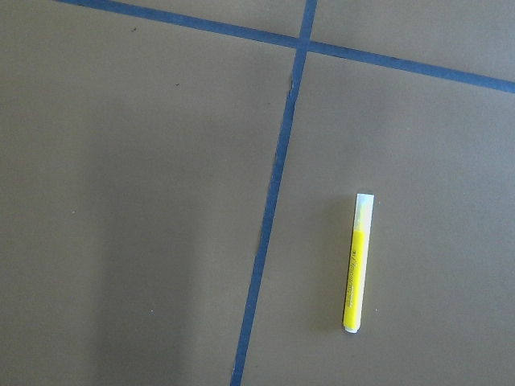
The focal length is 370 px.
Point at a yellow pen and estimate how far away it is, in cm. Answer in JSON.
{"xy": [364, 200], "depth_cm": 35.4}
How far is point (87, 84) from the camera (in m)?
0.350
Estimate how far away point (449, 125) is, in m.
0.357
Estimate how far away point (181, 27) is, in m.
0.350
